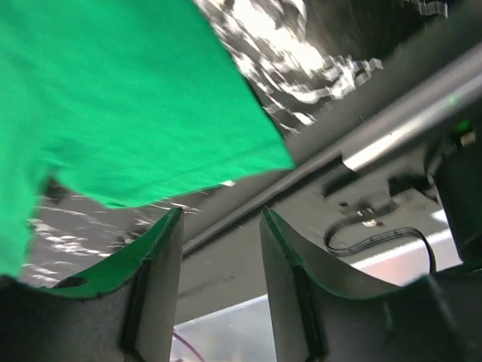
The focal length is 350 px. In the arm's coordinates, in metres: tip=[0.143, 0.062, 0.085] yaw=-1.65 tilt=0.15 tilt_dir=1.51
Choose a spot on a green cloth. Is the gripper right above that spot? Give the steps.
Green cloth: at (84, 74)
Going straight down, the gripper lands at: (242, 101)
Gap right in the picture ≈ -0.089 m
Gap up in the picture ≈ 0.013 m
Picture right, in the arm's axes = (cos(yaw), sin(yaw)) = (cos(-1.65), sin(-1.65)) = (-0.079, -0.997)
Picture up, in the arm's axes = (-sin(yaw), cos(yaw)) = (0.997, -0.079)
Move = gap right × picture right + gap up × picture up = -0.089 × (-0.079, -0.997) + 0.013 × (0.997, -0.079) = (0.020, 0.088) m
Goal = tip + move = (0.143, 0.062) + (0.020, 0.088) = (0.163, 0.150) m
Distance to move = √(0.020² + 0.088²) = 0.090 m
Lined up (within 0.02 m)? 0.090 ≥ 0.02, so no
